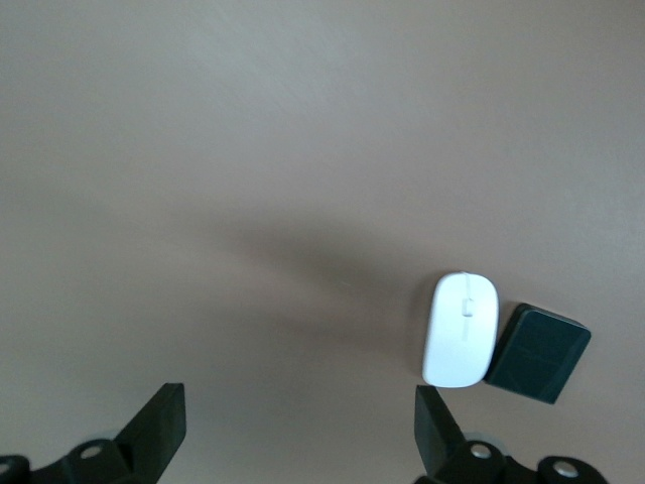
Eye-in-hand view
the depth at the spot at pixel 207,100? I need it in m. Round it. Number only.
0.31
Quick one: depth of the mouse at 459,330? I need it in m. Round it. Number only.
0.35
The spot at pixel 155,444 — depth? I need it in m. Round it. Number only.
0.13
